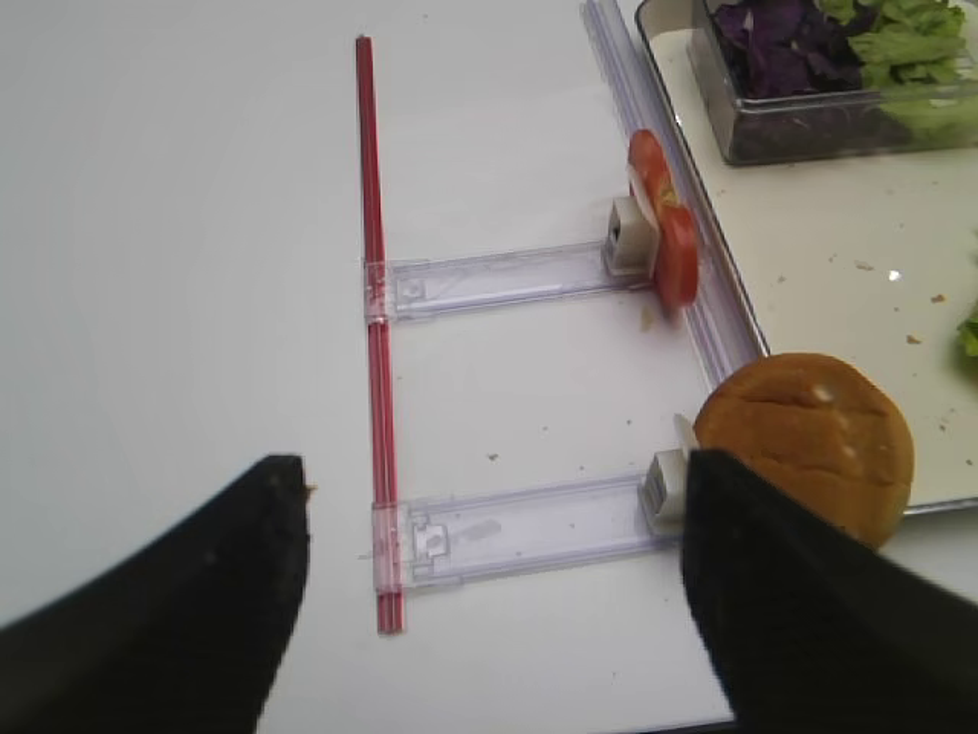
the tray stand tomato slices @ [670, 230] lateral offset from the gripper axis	Right: 8.5 cm.
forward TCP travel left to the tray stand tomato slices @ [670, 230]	23.9 cm.
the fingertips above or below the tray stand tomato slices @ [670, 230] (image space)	Below.
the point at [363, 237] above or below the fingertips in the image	Above.
